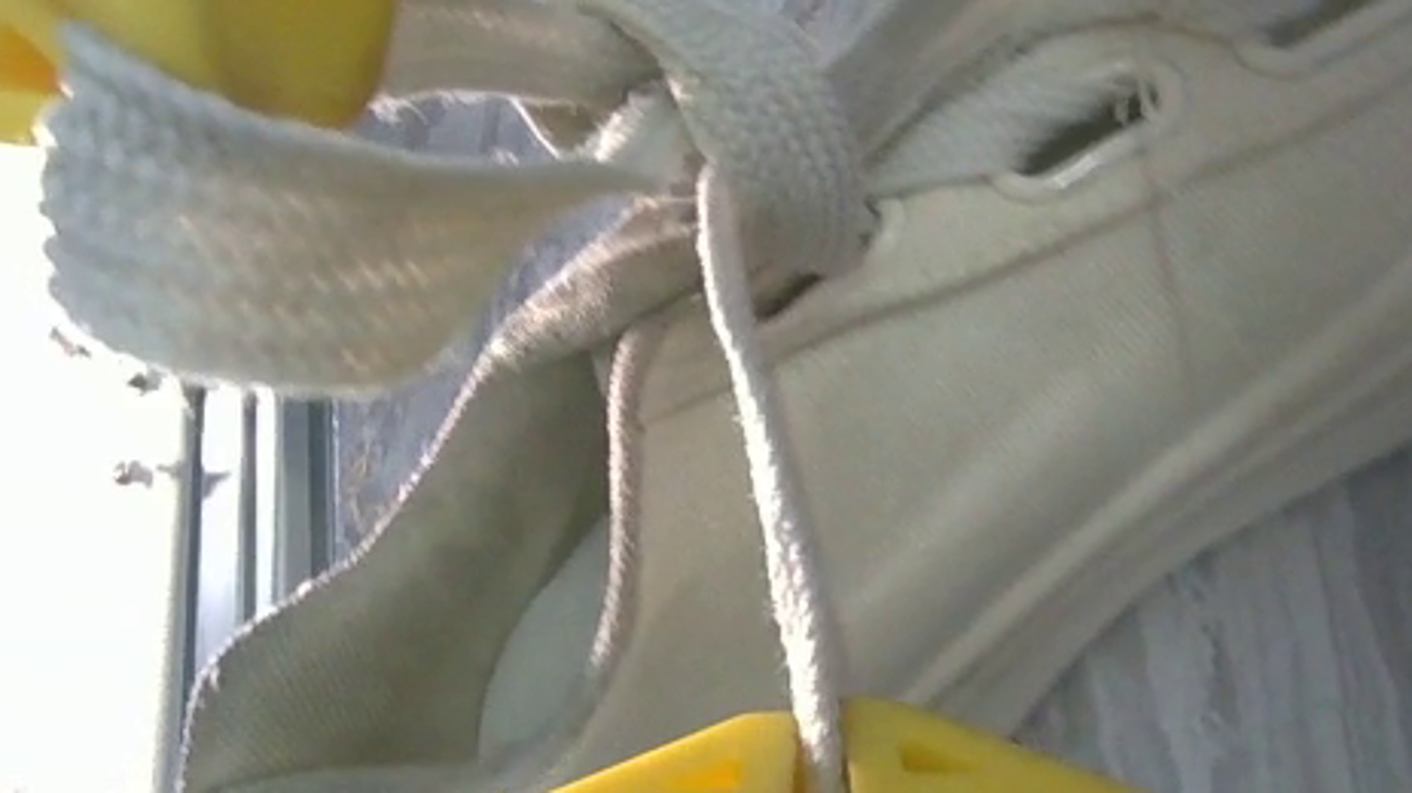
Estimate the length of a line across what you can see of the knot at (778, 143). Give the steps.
Real size ≈ 3.3 cm
Opposite edges: (670, 0), (858, 248)
Size in the image = √((858 − 670)² + (248 − 0)²) = 311 px
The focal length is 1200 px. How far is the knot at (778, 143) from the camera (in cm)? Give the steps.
Distance = focal length × real size ÷ size in the image = 1200 × 3.3 ÷ 311 = 12.7 cm
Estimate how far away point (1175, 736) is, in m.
0.168
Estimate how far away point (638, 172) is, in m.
0.111
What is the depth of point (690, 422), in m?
0.135
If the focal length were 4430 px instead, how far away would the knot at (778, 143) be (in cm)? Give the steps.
Distance = focal length × real size ÷ size in the image = 4430 × 3.3 ÷ 311 = 47.0 cm
